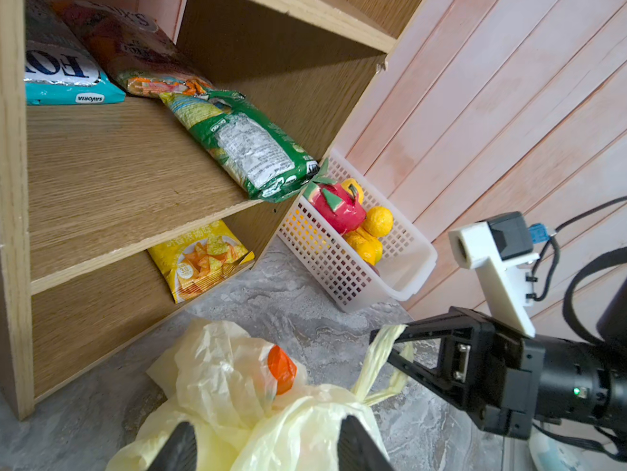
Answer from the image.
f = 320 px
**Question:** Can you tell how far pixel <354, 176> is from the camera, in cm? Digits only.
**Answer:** 70.3

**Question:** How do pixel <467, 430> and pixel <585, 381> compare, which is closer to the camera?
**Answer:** pixel <585, 381>

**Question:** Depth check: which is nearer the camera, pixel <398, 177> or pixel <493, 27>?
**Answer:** pixel <493, 27>

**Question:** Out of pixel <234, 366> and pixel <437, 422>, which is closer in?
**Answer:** pixel <234, 366>

